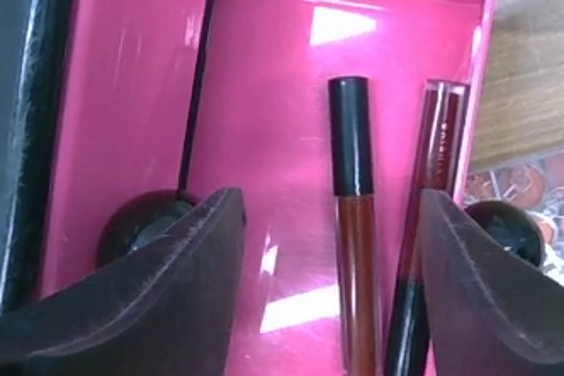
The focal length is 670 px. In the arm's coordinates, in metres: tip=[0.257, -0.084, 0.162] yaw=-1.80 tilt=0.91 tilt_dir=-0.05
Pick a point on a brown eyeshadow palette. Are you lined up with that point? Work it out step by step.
Brown eyeshadow palette: at (561, 184)
Spot straight below the gripper: (391, 179)
Gap right in the image ~ 0.058 m
Gap up in the image ~ -0.007 m
Image right, in the arm's axes = (cos(yaw), sin(yaw)) = (cos(-1.80), sin(-1.80)) = (-0.227, -0.974)
Image up, in the arm's axes = (-sin(yaw), cos(yaw)) = (0.974, -0.227)
Move = gap right * image right + gap up * image up = 0.058 * (-0.227, -0.974) + (-0.007) * (0.974, -0.227) = (-0.020, -0.055) m
Goal = tip + move = (0.257, -0.084) + (-0.020, -0.055) = (0.237, -0.139) m
Distance to move = sqrt((-0.020)**2 + (-0.055)**2) = 0.059 m
Lined up (within 0.02 m)? 0.059 >= 0.02, so no
